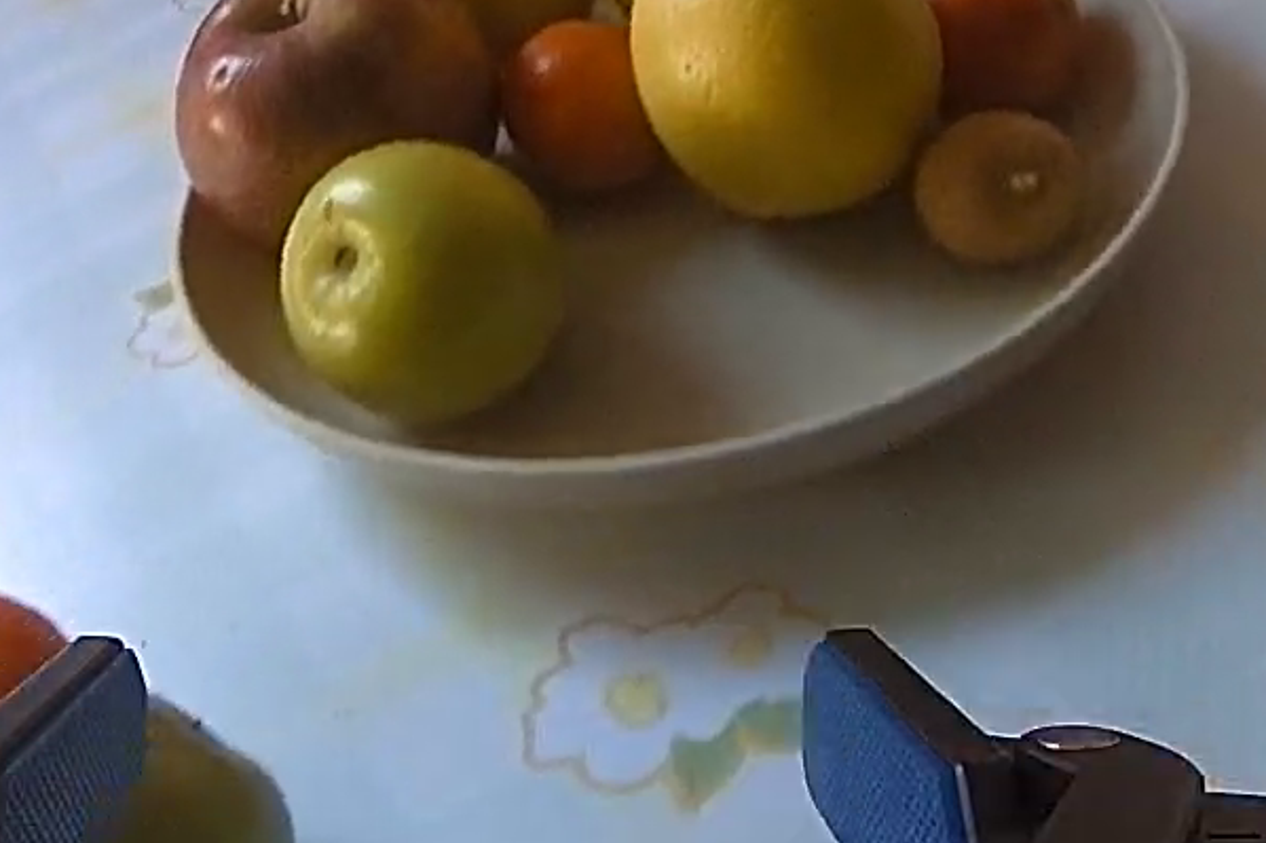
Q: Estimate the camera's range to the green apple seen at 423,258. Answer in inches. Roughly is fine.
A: 10in
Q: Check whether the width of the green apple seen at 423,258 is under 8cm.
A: Yes
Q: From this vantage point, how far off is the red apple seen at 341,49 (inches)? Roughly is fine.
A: 12in
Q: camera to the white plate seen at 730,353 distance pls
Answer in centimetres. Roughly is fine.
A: 28cm
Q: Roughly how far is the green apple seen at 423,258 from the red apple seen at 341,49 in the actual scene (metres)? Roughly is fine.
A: 0.06m
